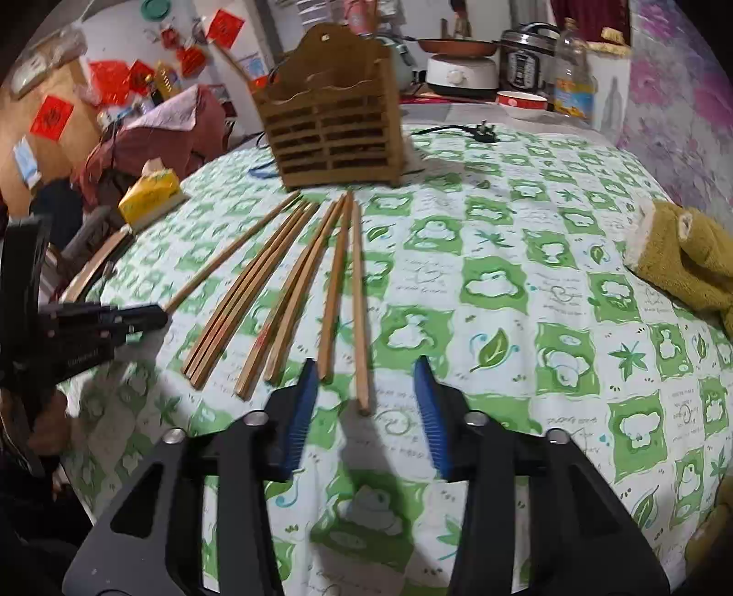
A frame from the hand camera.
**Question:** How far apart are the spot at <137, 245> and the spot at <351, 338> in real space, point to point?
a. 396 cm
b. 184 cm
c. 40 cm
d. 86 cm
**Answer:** c

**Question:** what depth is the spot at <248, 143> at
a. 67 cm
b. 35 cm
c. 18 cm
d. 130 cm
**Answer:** a

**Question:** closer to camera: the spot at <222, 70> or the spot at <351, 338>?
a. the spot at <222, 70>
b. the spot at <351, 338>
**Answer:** b

